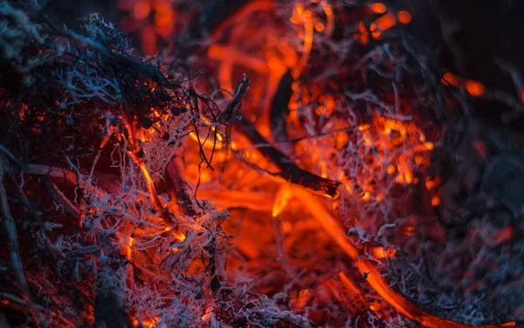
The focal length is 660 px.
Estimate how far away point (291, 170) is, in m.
0.481
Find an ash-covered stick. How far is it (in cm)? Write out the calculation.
Location: (289, 165)
Endpoints: (235, 124), (335, 198)
Span in the image = √((335 − 235)² + (198 − 124)²) = 124 px
True span ≈ 9.0 cm
Distance = focal length × true span ÷ span in the image = 660 × 9.0 ÷ 124 = 47.9 cm
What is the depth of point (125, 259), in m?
0.383
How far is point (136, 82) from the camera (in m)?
0.374
